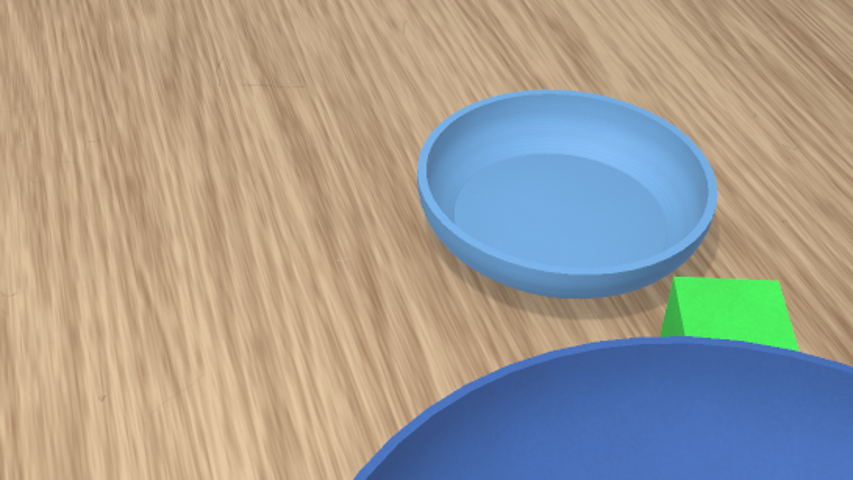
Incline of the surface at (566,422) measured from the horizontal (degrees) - 58 deg
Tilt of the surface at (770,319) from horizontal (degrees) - 0 deg
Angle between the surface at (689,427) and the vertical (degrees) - 42 deg
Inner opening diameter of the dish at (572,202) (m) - 0.06m
